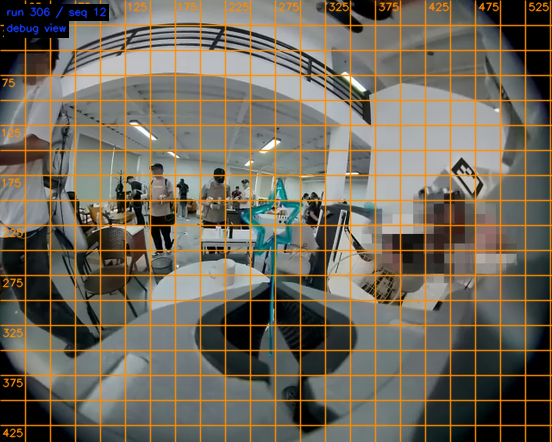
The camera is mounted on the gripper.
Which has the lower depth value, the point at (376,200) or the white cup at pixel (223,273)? white cup at pixel (223,273)
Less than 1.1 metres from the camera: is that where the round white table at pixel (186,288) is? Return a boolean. true
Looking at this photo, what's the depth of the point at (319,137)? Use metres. 2.78
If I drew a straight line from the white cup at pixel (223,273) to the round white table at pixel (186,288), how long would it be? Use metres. 0.17
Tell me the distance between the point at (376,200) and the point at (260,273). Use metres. 2.55
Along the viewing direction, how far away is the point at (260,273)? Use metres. 0.65
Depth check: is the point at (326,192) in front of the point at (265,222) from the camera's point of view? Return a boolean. true
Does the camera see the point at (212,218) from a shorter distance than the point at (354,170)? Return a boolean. true
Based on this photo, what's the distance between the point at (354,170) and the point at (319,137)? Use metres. 2.63
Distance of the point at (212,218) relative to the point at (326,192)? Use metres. 1.89
